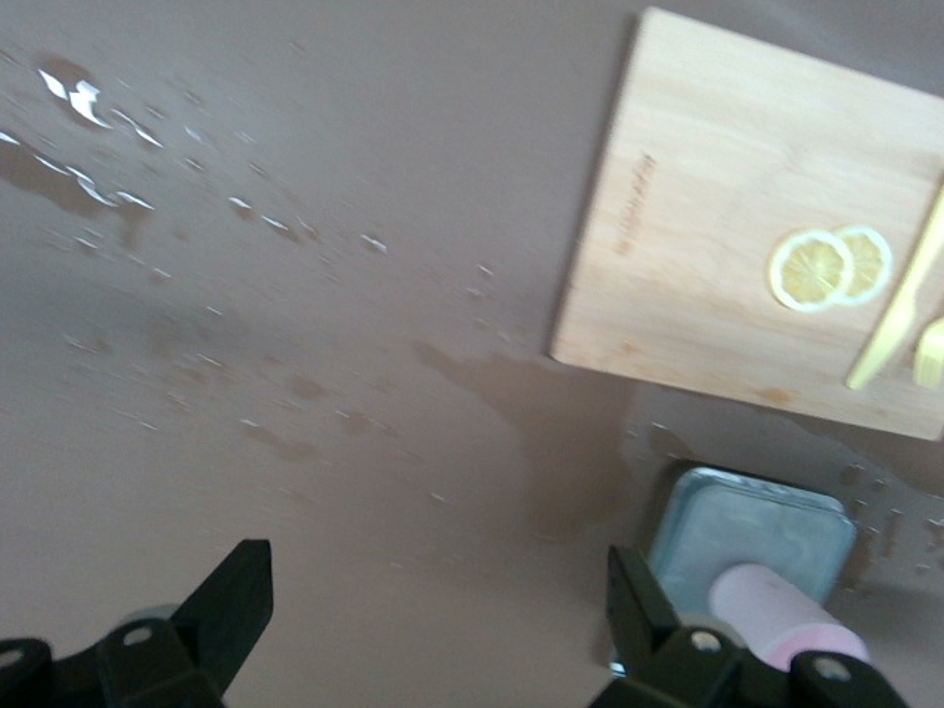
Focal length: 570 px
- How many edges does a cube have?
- A cube has 12 edges.
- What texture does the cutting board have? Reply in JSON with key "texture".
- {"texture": "wood grain"}
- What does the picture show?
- A robot gripper's black fingers are over a wet grey surface with a wooden board holding lemon slices and yellow utensils, near a clear bluish container and a pale pink cylinder.
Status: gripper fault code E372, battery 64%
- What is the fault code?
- E372
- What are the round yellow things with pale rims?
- Lemon slices
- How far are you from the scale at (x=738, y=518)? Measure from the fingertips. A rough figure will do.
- 35 centimetres
